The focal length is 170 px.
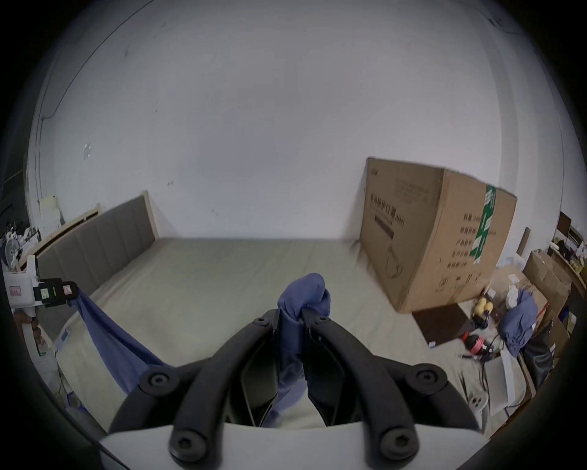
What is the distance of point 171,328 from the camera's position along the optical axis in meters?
0.447

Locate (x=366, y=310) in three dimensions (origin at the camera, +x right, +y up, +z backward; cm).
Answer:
(25.8, -26.5, -54.6)

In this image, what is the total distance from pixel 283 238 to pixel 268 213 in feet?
0.604

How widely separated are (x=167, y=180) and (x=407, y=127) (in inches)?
61.81

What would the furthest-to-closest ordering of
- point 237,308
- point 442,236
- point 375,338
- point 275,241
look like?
point 275,241 → point 237,308 → point 375,338 → point 442,236

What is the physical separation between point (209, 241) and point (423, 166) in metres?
1.163

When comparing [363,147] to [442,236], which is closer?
[442,236]

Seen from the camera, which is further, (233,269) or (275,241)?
(275,241)

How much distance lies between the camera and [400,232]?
1.831 feet

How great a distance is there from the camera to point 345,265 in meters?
0.803

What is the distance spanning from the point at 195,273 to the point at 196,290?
133 mm

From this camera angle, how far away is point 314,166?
899mm

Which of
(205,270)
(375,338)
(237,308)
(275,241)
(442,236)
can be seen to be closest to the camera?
(442,236)

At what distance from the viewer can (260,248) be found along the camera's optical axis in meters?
0.962

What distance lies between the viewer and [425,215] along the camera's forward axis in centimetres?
40.5

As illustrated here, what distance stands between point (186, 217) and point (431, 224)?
1323mm

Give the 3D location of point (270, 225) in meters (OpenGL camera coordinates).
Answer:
(-0.141, 0.059, -1.061)

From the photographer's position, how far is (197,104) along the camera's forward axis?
74.1cm

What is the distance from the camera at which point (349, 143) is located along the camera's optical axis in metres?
0.826

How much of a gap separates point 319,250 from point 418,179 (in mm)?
617

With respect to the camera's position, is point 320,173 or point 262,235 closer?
point 320,173

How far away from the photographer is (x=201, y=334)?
450 millimetres

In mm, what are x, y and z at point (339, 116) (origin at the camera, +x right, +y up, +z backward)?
(244, 633, -764)
